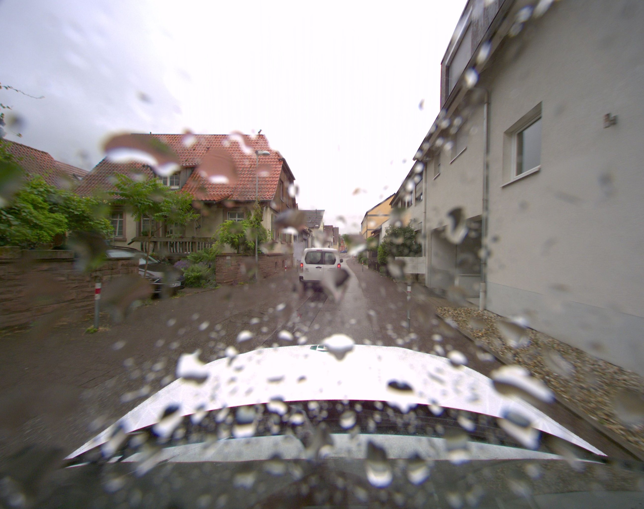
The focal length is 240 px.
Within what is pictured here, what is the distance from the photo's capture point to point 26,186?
7001mm

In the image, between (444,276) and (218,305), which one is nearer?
(218,305)

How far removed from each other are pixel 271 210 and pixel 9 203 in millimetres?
9884

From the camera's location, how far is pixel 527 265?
487 centimetres

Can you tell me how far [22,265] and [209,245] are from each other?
7496 mm

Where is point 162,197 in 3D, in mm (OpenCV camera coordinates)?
(-4892, -1621, 7167)

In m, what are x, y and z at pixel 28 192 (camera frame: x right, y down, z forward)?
(-8.01, -1.60, 6.48)

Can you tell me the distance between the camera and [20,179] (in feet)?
21.8

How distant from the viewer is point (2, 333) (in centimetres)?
414

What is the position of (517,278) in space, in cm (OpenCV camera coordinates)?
(410, 54, 518)

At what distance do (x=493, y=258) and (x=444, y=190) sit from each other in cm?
446

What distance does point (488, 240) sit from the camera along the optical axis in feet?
20.8

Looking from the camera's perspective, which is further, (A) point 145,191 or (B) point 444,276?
(B) point 444,276

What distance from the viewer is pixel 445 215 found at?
9579 millimetres

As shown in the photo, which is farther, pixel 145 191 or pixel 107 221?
pixel 107 221

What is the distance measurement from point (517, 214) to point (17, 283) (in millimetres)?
9788

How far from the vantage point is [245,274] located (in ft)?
37.4

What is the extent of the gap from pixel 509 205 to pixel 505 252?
1.08m

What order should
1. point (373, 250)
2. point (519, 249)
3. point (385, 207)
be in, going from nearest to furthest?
point (519, 249), point (373, 250), point (385, 207)

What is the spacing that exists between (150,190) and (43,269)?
2726 millimetres

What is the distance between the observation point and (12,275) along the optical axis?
14.0ft

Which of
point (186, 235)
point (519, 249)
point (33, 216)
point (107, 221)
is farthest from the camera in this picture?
point (186, 235)

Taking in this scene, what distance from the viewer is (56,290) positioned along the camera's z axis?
4.84 meters
